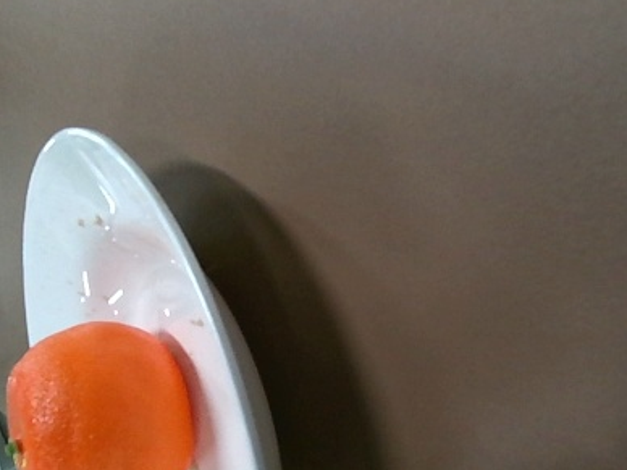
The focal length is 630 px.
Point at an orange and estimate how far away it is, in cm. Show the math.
Pixel: (99, 406)
Opposite edges: (11, 434), (189, 409)
Span in pixels = sqrt((189 - 11)^2 + (434 - 409)^2) = 180 px
Real span ≈ 6.2 cm
Depth = focal length * real span / span in pixels = 630 * 6.2 / 180 = 21.7 cm
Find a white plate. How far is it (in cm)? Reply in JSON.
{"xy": [107, 252], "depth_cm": 24.9}
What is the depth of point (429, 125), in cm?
13.1
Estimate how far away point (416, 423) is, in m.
0.15
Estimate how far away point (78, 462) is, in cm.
20.7
